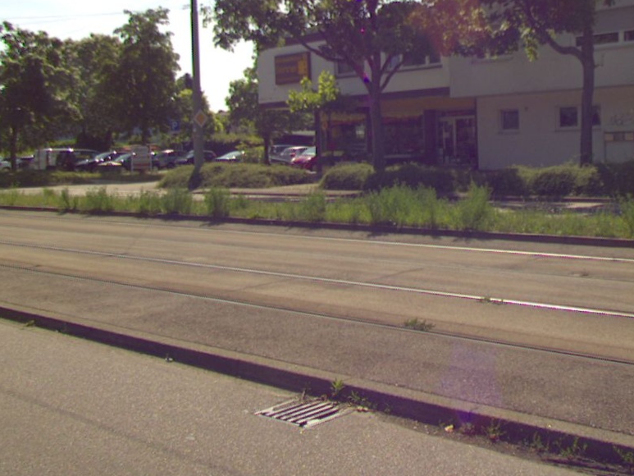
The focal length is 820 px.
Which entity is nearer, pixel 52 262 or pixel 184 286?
pixel 184 286

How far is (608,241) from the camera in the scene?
11.0 meters

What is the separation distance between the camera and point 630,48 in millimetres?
27644

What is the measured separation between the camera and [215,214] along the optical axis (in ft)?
55.6

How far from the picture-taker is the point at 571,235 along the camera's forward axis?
1148cm

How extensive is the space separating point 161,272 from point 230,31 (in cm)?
1791

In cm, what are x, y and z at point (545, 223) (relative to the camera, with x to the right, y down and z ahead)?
(355, -21, 1255)

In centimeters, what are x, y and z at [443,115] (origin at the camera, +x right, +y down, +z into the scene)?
(667, -625, 4235)

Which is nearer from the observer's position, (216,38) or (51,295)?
(51,295)

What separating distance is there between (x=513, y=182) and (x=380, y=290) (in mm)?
15504

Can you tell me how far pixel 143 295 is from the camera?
8.98 meters

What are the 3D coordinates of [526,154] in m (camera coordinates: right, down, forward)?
(8.68, -3.33, 33.20)

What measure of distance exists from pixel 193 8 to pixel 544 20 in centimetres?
1713

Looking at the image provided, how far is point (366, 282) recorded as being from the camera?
30.3 ft

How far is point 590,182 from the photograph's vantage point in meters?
21.3

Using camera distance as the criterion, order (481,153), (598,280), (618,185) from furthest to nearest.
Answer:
(481,153) → (618,185) → (598,280)

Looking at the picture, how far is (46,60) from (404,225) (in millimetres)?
39256

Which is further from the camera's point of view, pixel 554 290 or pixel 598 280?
pixel 598 280

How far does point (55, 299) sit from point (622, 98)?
85.7 ft

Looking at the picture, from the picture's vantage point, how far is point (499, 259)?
1051 centimetres

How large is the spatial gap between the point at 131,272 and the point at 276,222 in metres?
5.09

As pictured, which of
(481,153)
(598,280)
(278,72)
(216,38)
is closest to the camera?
(598,280)

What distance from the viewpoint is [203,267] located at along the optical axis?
36.4 ft
